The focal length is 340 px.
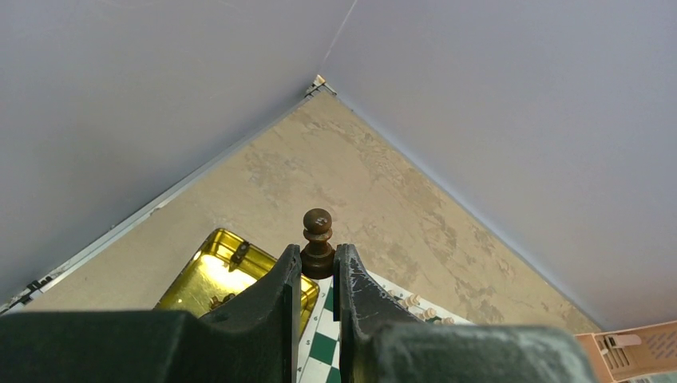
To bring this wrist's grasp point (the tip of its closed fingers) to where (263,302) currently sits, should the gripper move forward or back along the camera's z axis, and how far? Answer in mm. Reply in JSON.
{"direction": "back", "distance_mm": 62}

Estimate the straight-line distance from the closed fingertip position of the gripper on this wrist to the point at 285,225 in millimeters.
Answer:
433

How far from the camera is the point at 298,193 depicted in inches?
24.25

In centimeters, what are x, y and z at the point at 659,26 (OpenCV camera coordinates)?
(44.9, -23.9, 48.5)

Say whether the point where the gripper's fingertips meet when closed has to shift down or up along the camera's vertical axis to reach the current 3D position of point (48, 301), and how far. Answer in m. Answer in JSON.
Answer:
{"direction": "down", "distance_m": 0.096}

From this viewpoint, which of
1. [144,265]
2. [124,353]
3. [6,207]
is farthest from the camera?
[144,265]

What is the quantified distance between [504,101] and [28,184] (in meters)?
0.704

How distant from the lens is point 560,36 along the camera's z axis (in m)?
0.548

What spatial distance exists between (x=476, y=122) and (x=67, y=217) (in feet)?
2.257

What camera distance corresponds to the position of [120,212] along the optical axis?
0.471 meters

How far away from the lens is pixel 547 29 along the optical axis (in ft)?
1.810

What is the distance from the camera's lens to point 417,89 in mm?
720

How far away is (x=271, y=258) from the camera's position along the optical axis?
1.593 ft

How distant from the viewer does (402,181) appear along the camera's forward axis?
75.8 centimetres

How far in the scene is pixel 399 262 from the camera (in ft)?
2.100

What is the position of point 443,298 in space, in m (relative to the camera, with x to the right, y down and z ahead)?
(0.187, 0.195, 0.642)

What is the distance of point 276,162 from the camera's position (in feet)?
2.063

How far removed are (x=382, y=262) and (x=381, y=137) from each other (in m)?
0.316

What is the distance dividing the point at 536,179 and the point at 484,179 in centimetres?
10.5

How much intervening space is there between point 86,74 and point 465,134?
65.1 cm

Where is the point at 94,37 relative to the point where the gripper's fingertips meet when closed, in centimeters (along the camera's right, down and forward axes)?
(-18.2, -14.5, 11.1)

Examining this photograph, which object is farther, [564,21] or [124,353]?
[564,21]

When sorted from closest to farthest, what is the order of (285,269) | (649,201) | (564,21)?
(285,269) → (564,21) → (649,201)

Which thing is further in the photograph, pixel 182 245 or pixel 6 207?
pixel 182 245

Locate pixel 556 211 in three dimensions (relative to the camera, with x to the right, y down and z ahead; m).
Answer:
(0.454, 0.035, 0.727)

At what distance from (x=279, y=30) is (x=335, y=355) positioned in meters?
0.481

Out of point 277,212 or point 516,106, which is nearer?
point 277,212
